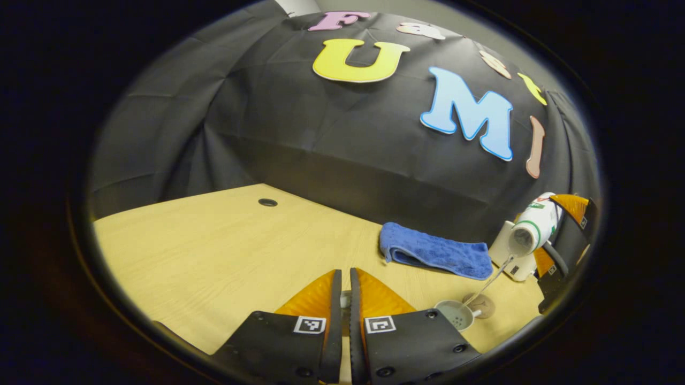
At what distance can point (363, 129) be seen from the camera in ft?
1.987

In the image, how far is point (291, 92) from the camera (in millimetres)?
602

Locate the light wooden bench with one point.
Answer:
[214,251]

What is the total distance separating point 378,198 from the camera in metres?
0.653

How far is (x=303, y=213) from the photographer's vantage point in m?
0.586

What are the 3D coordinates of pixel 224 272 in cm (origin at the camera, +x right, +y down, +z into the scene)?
(-18.8, 13.3, 19.1)

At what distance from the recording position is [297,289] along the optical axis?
0.222 m

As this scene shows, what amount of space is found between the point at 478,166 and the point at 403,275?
0.553 metres

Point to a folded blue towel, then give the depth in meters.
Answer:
(436,251), 0.404 meters

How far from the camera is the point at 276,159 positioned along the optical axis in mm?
713

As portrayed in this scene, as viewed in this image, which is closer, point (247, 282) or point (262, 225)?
point (247, 282)

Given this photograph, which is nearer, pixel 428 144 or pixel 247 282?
pixel 247 282

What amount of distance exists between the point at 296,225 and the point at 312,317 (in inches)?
16.62

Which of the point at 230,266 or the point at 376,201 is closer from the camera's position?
the point at 230,266

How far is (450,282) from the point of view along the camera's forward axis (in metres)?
0.319

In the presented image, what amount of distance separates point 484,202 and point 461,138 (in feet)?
1.022

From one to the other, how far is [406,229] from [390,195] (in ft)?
0.510

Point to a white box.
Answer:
(505, 251)

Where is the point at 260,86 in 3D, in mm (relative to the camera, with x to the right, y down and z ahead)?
(-418, -609, 594)

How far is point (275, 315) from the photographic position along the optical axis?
60 mm

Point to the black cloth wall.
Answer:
[321, 139]
